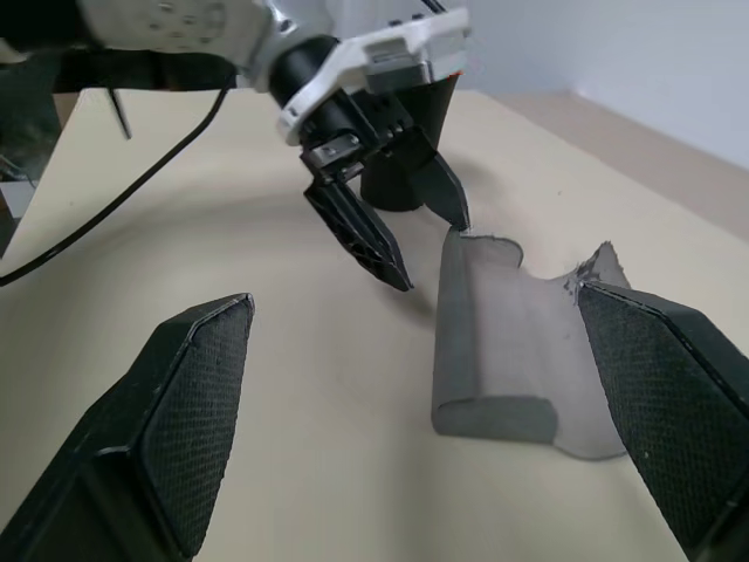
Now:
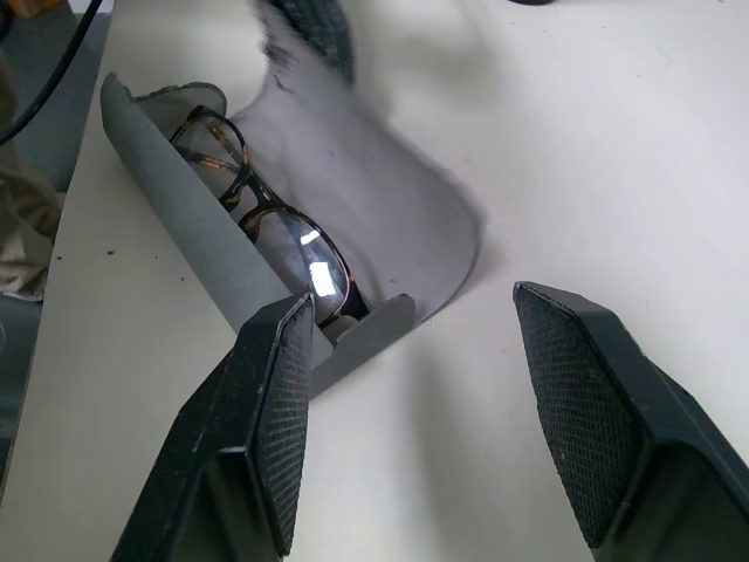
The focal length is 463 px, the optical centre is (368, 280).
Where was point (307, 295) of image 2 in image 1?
on the gripper
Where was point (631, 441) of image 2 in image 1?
on the gripper
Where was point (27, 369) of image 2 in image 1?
out of view
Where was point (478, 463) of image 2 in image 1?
out of view
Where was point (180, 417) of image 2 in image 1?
on the gripper
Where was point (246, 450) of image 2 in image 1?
on the gripper
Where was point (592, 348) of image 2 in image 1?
on the gripper
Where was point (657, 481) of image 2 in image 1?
on the gripper
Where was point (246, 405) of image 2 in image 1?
on the gripper
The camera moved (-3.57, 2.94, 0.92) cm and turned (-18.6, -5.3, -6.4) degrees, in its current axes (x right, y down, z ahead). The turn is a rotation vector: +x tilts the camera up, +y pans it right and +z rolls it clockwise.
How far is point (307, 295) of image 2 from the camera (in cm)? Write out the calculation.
Match in image 1: it moves with the camera, so can't triangulate
Estimated depth ≈ 9.8 cm
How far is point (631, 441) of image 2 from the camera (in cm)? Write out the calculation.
Match in image 1: it moves with the camera, so can't triangulate
Estimated depth ≈ 6.0 cm
